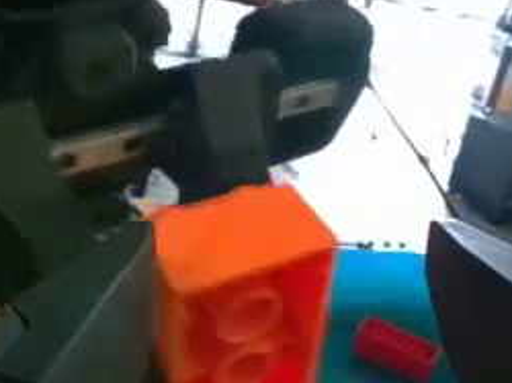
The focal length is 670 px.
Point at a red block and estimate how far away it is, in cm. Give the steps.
Position in the image: (394, 349)
Edges: (356, 332), (435, 366)
Apparent size = √((435 − 356)² + (366 − 332)²) = 86 px
True size ≈ 6.5 cm
Depth = focal length × true size / apparent size = 670 × 6.5 / 86 = 50.6 cm
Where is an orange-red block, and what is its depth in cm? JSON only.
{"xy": [246, 242], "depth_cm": 11.8}
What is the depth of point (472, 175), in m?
3.449
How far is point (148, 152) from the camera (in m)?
0.201
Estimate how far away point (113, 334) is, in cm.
7.8
